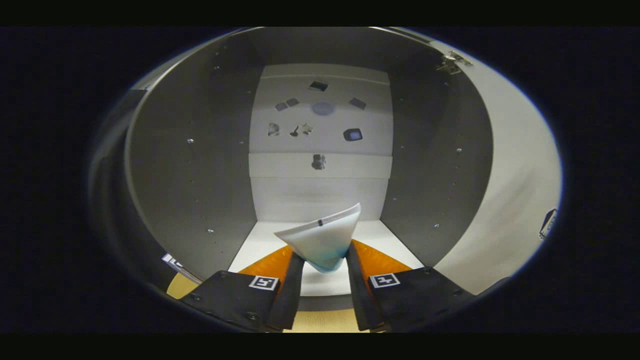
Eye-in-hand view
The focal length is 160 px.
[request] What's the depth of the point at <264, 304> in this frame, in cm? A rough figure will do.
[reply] ~5 cm
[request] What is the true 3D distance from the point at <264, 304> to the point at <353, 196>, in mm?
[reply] ~340 mm
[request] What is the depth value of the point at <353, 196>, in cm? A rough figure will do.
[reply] ~38 cm
